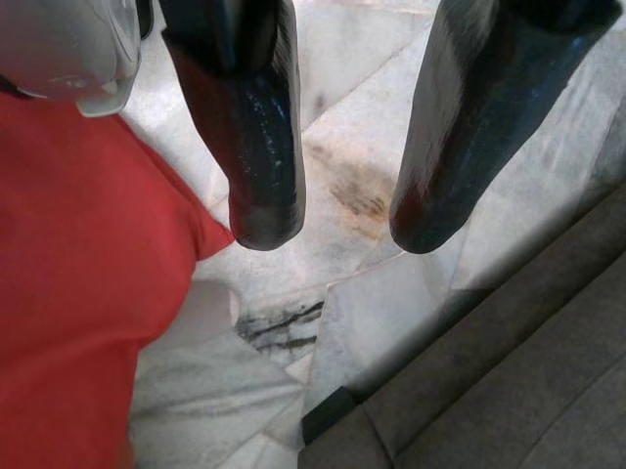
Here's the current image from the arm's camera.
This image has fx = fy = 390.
### How far is the brown stain at (357, 194) from where the picture was taken?
A. 40.9 centimetres B. 67.4 centimetres
B

### How far is point (529, 272) from where the picture was taken?
A. 24.0 centimetres B. 42.2 centimetres C. 74.5 centimetres
C

### How far is point (378, 173) from where the picture was taken?
A. 67.1 centimetres B. 143.2 centimetres C. 98.0 centimetres
A

### How far is point (422, 183) from where the picture was taken?
A. 7.7 centimetres B. 13.3 centimetres
A

### How far is point (126, 349) from where the picture was taken?
A. 6.6 centimetres B. 11.9 centimetres C. 38.7 centimetres D. 21.5 centimetres
C

### How far is point (611, 390) from where the picture was taken?
A. 150.4 centimetres B. 87.0 centimetres C. 50.4 centimetres D. 29.2 centimetres
C

### Find the distance between point (524, 357) and the camera.
A. 60.1 centimetres B. 276.3 centimetres C. 28.0 centimetres D. 128.8 centimetres
A

### Depth of point (553, 206) from the viewer?
A. 42.3 centimetres B. 83.8 centimetres
B

